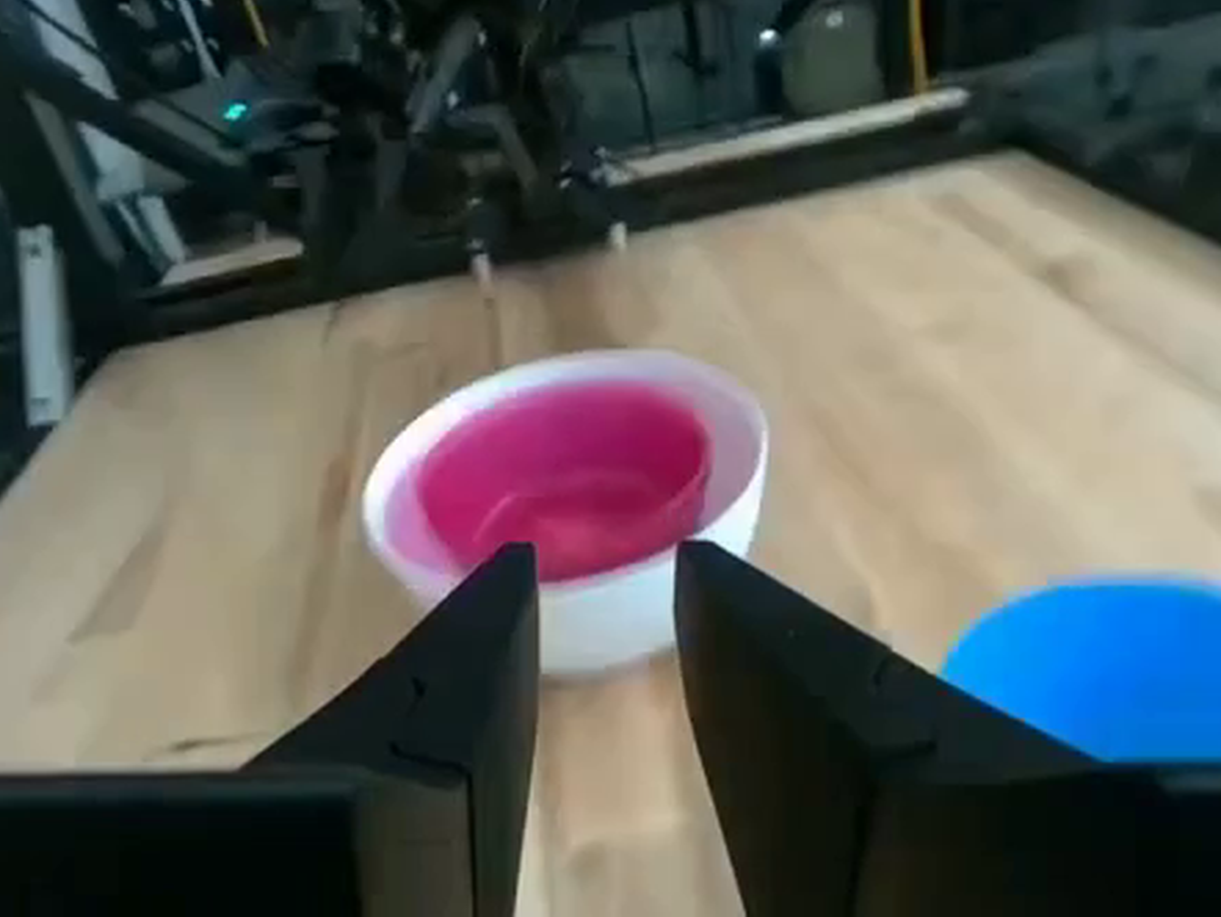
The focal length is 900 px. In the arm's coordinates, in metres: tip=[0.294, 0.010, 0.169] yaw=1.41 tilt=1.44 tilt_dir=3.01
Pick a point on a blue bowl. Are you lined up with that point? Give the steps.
Blue bowl: pixel (1167, 669)
Going straight down, the gripper lands: below the picture
Error right in the picture ≈ 0.150 m
Error up in the picture ≈ 0.110 m
Picture right, in the arm's axes = (cos(yaw), sin(yaw)) = (cos(1.41), sin(1.41)) = (0.160, 0.987)
Picture up, in the arm's axes = (-sin(yaw), cos(yaw)) = (-0.987, 0.160)
Move = error right × picture right + error up × picture up = 0.150 × (0.160, 0.987) + 0.110 × (-0.987, 0.160) = (-0.085, 0.166) m
Goal = tip + move = (0.294, 0.010) + (-0.085, 0.166) = (0.209, 0.176) m
Distance to move = √((-0.085)² + 0.166²) = 0.186 m
Lined up (within 0.02 m)? 0.186 ≥ 0.02, so no
